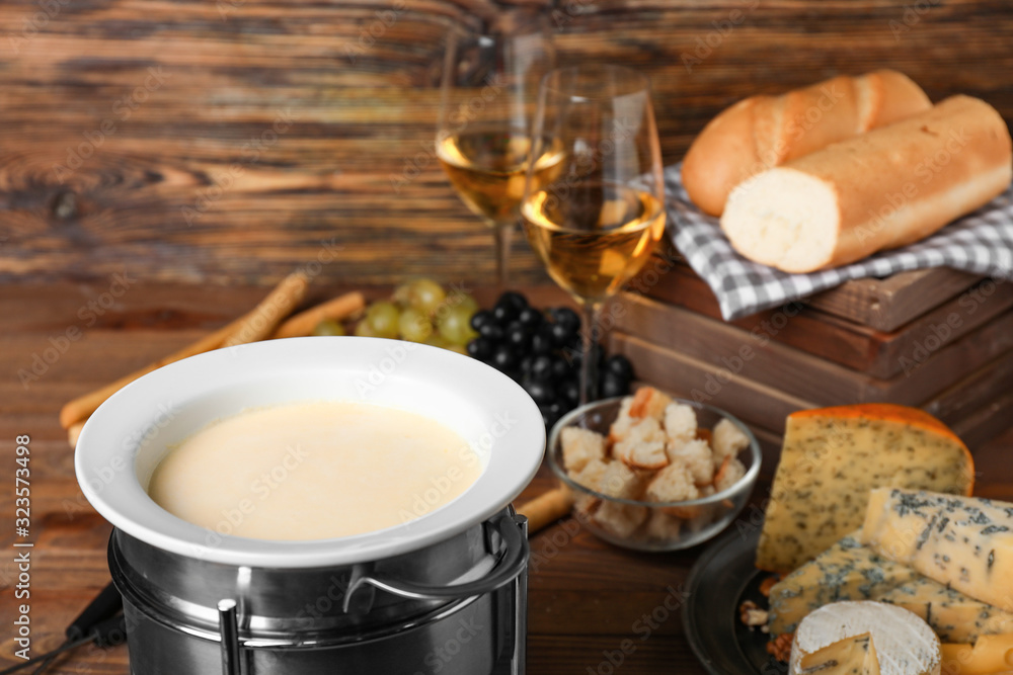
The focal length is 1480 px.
the wine glass at pixel x=594, y=189 breadth ... 7.7 cm
closer to camera (the melted cheese at pixel x=312, y=472 vs the baguette at pixel x=790, y=129) ... the melted cheese
line length the wine glass at pixel x=594, y=189 to the melted cheese at pixel x=312, y=472 ... 28.7 cm
